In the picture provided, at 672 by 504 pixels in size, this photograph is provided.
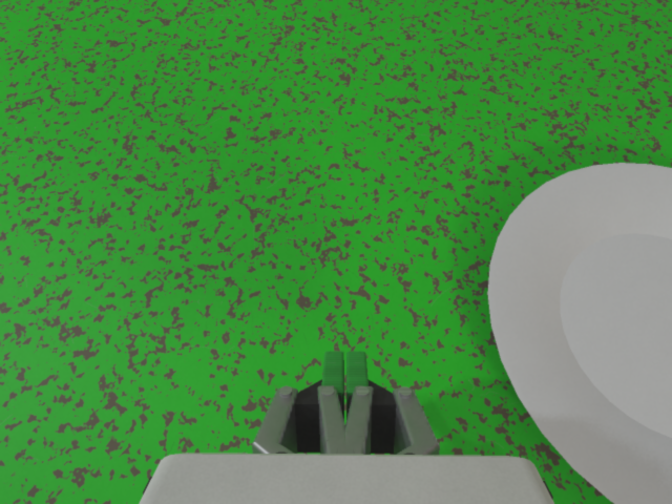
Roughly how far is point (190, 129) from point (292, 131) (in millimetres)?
71

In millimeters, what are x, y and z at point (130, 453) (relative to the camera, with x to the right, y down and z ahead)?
(-98, 96, 190)

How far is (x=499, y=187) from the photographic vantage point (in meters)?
0.256

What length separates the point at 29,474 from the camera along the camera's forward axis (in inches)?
7.35

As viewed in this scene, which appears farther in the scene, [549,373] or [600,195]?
[600,195]

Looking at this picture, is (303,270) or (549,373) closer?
(549,373)

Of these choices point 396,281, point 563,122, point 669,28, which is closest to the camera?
point 396,281

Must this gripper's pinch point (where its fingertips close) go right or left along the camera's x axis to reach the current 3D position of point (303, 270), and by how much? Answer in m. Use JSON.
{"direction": "left", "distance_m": 0.023}

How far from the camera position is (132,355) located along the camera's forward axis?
0.690ft

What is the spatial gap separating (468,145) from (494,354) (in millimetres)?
141

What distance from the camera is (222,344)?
0.698 feet

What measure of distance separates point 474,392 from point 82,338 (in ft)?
0.684

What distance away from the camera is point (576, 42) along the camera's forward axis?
31.6cm

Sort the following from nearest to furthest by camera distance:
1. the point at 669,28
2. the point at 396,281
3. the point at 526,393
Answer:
1. the point at 526,393
2. the point at 396,281
3. the point at 669,28

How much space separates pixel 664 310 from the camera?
8.52 inches

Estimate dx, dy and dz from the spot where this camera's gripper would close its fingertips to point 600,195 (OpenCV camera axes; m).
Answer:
(0.155, -0.087, 0.067)

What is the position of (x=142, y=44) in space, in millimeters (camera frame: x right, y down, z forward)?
(-154, -165, 316)

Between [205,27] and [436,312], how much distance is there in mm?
290

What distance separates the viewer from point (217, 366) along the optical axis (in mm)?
208

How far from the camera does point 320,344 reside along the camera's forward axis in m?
0.213

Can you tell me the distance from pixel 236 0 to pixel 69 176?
0.670ft

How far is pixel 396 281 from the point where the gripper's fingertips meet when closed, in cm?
7.4

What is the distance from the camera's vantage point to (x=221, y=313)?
0.722 ft

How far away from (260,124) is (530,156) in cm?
18.6

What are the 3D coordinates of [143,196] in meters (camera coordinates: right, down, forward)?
(-0.123, -0.035, 0.253)

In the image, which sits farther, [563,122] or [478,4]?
[478,4]
